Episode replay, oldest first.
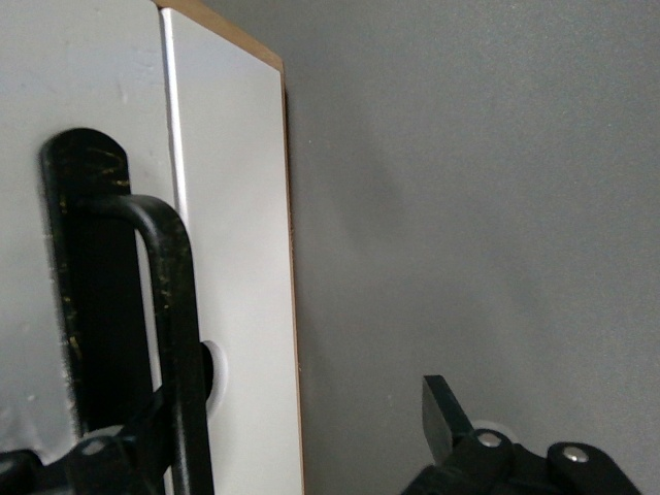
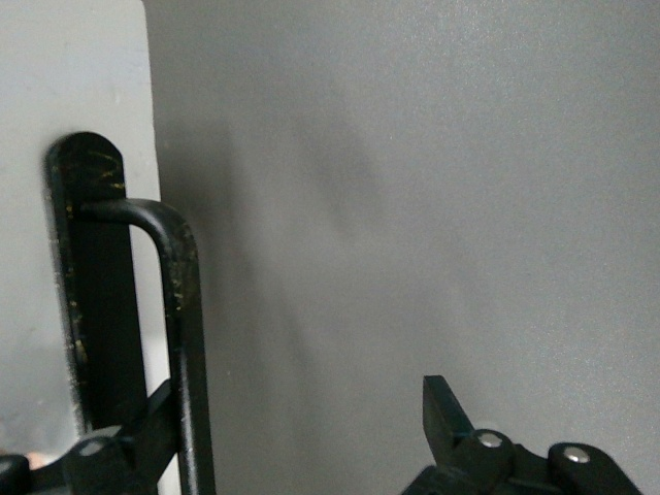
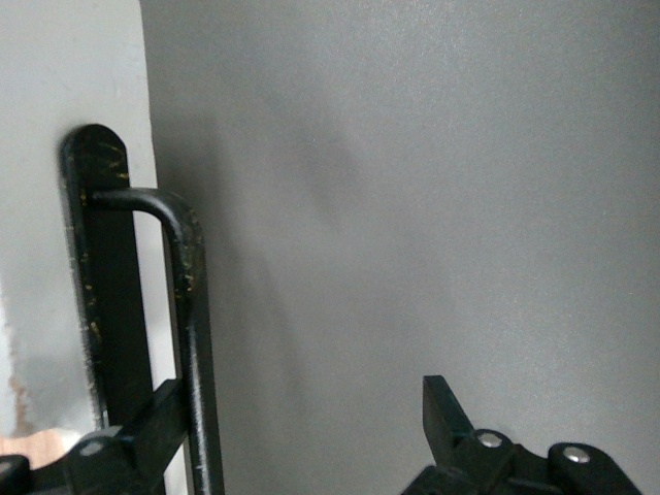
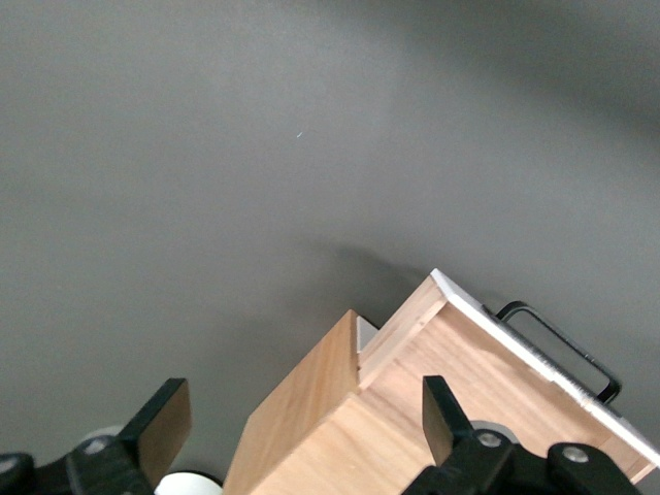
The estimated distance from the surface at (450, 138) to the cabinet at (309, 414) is 37.8 centimetres.
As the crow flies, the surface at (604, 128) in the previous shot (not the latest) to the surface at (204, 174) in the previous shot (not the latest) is 26.4 centimetres.
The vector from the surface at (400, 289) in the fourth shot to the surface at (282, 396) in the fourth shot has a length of 22.9 centimetres.
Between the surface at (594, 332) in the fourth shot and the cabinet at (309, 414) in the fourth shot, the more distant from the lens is the surface at (594, 332) in the fourth shot.
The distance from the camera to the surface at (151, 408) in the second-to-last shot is 12.6 centimetres.
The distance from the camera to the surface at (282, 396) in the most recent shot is 57.4 centimetres.
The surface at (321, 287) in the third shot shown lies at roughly 29.0 centimetres from the camera.
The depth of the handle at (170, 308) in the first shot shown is 11.9 centimetres.
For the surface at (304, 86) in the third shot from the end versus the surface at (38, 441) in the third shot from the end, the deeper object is the surface at (304, 86) in the third shot from the end.
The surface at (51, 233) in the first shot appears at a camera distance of 11.7 centimetres.
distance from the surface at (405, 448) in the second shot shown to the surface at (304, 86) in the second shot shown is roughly 26.2 centimetres
